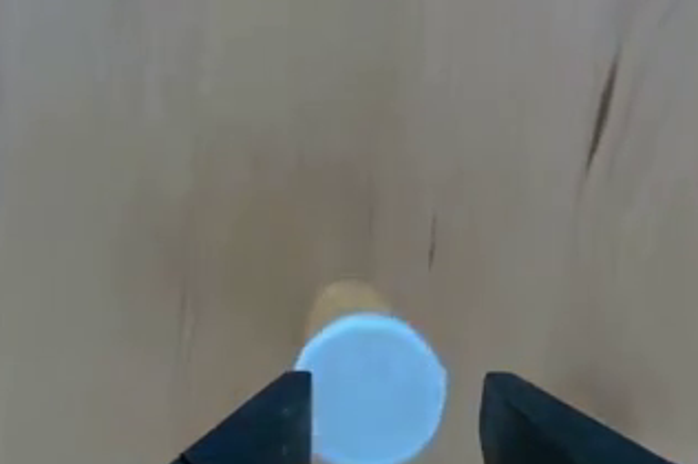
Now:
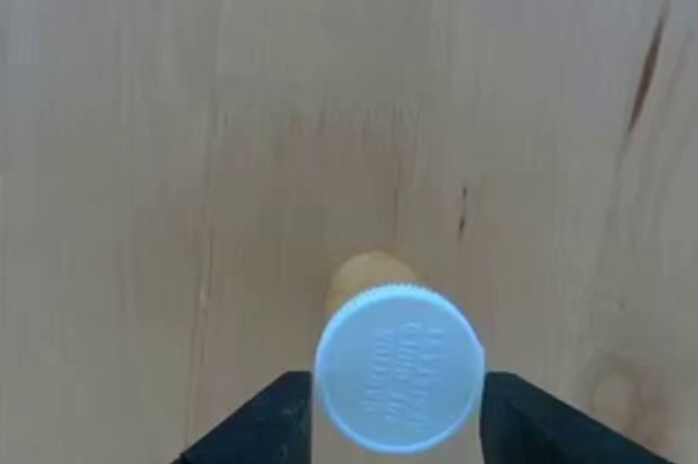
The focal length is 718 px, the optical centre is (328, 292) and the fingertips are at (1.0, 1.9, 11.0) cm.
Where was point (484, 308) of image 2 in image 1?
[454, 331]
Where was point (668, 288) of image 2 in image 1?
[626, 309]
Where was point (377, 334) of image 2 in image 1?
[346, 364]
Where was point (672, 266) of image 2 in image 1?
[629, 288]
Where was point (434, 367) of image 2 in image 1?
[400, 393]
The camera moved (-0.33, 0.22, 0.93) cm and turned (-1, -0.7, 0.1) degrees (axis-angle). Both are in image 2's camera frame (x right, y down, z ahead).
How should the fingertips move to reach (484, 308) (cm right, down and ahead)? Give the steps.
Same point in image 1: (454, 331)
Lens distortion: small
Corrected for the turn = (454, 331) rotated by (1, 0.7, -0.1) degrees = (463, 318)
Parallax in x = 463 − 484 = -21 px
Pixels from centre = 463 − 328 = 135 px
Depth = (focal length × move right − pixels from centre × move ahead) ÷ parallax = (718 × (-0.33) − 135 × 0.93) ÷ (-21) = (-236.94 − 125.55) ÷ (-21) = -362.49 ÷ (-21) = 17.3 cm
Right of the camera = (x − centre x) × depth ÷ focal length = (484 − 328) × 17.3 ÷ 718 = 3.8 cm
Down from the camera = (y − centre y) × depth ÷ focal length = (308 − 292) × 17.3 ÷ 718 = 0.4 cm
Offset = (right, down, depth) − fingertips = (3.8, 0.4, 17.3) − (1.0, 1.9, 11.0) = (2.8, -1.5, 6.3) cm
Between the fingers? no
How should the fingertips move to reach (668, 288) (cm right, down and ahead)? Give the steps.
Same point in image 1: (626, 309)
Lens distortion: small
Corrected for the turn = (626, 309) rotated by (1, 0.7, -0.1) degrees = (636, 296)
Parallax in x = 636 − 668 = -32 px
Pixels from centre = 636 − 328 = 308 px
Depth = (focal length × move right − pixels from centre × move ahead) ÷ parallax = (718 × (-0.33) − 308 × 0.93) ÷ (-32) = (-236.94 − 286.44) ÷ (-32) = -523.38 ÷ (-32) = 16.4 cm
Right of the camera = (x − centre x) × depth ÷ focal length = (668 − 328) × 16.4 ÷ 718 = 7.8 cm
Down from the camera = (y − centre y) × depth ÷ focal length = (288 − 292) × 16.4 ÷ 718 = -0.1 cm
Offset = (right, down, depth) − fingertips = (7.8, -0.1, 16.4) − (1.0, 1.9, 11.0) = (6.8, -2.0, 5.4) cm
Between the fingers? no
